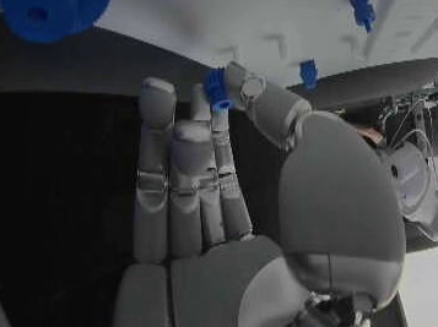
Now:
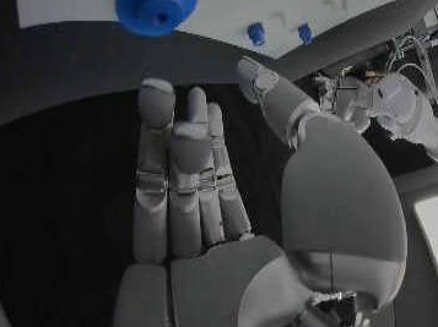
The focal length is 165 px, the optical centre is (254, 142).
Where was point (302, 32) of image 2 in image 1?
[306, 69]
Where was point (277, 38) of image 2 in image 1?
[270, 69]
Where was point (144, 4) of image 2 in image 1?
moved
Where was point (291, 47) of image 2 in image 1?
[287, 84]
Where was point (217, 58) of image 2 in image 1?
[186, 77]
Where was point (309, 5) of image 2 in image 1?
[324, 36]
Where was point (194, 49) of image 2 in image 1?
[148, 61]
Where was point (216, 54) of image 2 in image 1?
[184, 73]
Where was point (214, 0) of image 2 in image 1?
out of view
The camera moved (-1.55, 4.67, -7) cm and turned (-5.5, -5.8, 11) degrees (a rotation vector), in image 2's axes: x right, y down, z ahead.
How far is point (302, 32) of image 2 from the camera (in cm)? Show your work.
Match in image 1: (306, 69)
Lens distortion: too large to triangulate
Depth by eye ≈ 23.7 cm
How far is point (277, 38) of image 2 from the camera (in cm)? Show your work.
Match in image 1: (270, 69)
Lens distortion: too large to triangulate
Depth by eye ≈ 26.0 cm
